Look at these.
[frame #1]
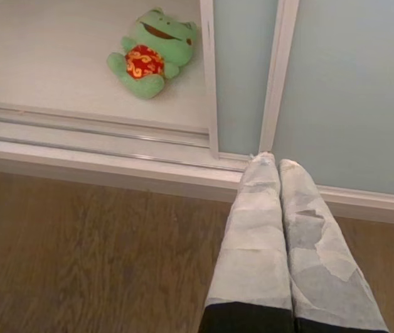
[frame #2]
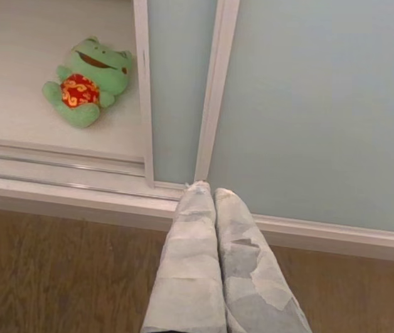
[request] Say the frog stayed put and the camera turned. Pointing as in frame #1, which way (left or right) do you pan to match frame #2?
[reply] right
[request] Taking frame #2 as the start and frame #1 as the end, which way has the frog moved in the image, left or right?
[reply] right
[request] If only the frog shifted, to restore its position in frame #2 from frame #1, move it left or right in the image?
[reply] left
